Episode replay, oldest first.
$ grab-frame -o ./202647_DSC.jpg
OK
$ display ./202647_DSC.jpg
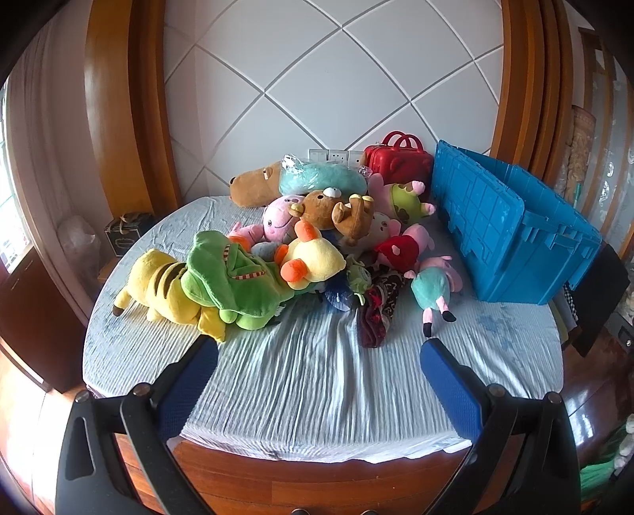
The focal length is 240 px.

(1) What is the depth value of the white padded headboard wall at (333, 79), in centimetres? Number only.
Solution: 74.5
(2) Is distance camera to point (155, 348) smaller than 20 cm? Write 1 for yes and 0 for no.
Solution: 0
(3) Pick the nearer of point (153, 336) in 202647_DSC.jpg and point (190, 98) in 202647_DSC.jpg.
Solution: point (153, 336) in 202647_DSC.jpg
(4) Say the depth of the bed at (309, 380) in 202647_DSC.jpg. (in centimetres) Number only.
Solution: 41.1
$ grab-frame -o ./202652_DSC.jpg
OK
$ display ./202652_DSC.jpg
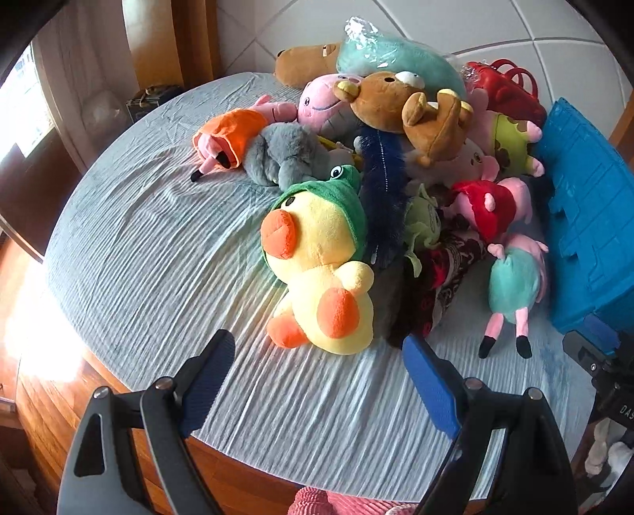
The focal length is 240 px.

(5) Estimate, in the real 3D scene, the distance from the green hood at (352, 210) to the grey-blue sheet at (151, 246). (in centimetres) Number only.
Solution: 29.5
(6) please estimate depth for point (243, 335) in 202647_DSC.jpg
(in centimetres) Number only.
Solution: 48.0
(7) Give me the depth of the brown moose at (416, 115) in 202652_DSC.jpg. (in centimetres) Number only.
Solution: 23.7
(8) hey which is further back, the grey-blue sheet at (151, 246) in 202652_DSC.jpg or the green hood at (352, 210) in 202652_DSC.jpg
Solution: grey-blue sheet
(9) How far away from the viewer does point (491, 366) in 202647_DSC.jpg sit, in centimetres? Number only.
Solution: 40.6
